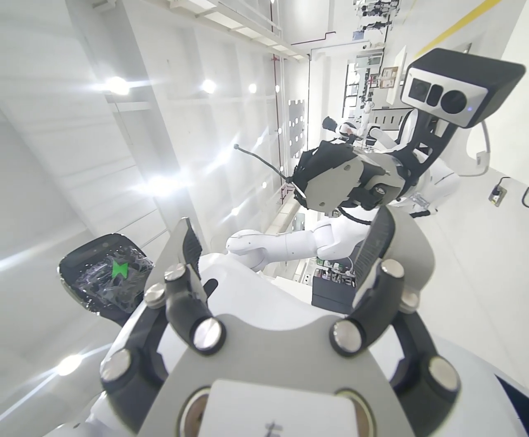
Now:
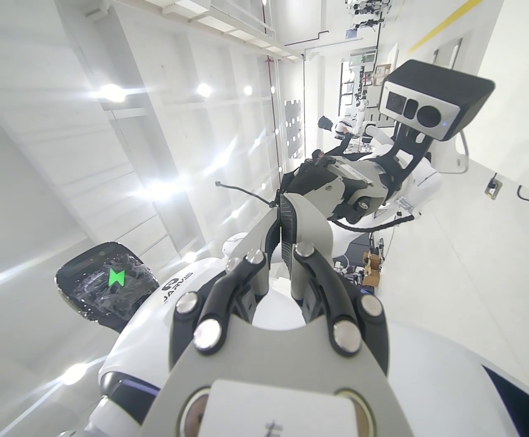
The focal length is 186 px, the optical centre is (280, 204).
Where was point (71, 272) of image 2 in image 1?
[74, 262]
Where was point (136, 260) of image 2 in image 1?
[139, 253]
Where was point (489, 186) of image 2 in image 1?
[493, 193]
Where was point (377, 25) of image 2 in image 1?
[385, 28]
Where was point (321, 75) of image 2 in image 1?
[327, 75]
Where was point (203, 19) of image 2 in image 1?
[211, 15]
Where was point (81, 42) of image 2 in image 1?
[87, 33]
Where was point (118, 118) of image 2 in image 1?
[122, 111]
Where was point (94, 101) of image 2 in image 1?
[98, 93]
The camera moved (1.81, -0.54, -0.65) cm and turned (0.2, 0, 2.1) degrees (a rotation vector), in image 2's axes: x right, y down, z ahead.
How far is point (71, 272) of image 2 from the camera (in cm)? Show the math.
Same point in image 1: (74, 262)
Lens distortion: small
Corrected for the turn = (74, 262) rotated by (-0.2, 0, -2.1) degrees = (76, 270)
Parallax in x = 76 − 71 = 5 px, too small to triangulate
Depth by eye ≈ 45.3 cm
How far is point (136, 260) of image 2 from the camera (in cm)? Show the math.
Same point in image 1: (139, 253)
Lens distortion: small
Corrected for the turn = (139, 253) rotated by (-0.2, 0, -2.1) degrees = (141, 259)
Parallax in x = 141 − 136 = 5 px, too small to triangulate
Depth by eye ≈ 52.8 cm
